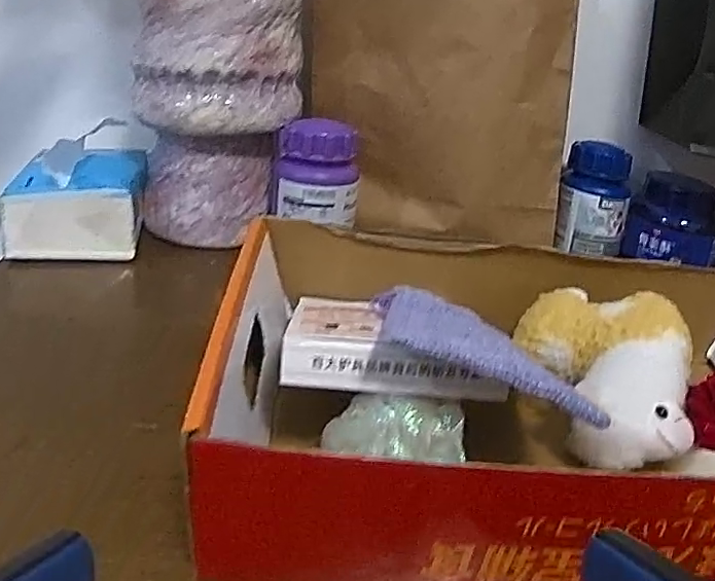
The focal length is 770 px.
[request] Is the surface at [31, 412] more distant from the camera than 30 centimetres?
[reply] yes
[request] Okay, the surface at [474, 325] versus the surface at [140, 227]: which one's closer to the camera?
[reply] the surface at [474, 325]
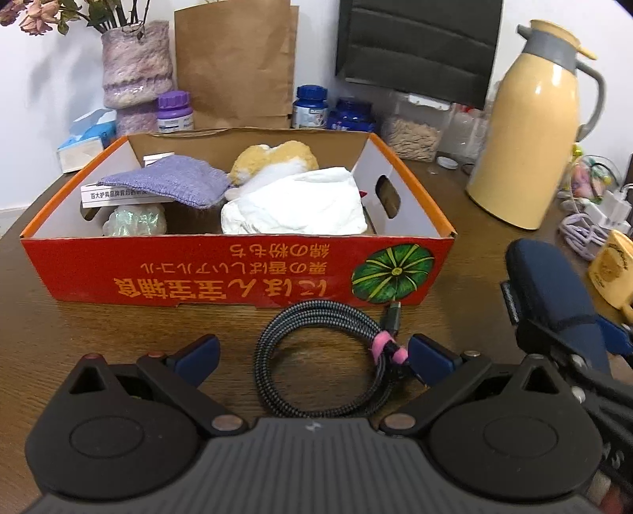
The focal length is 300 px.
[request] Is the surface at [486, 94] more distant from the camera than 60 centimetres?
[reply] no
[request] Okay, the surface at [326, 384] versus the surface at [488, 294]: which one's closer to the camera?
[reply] the surface at [326, 384]
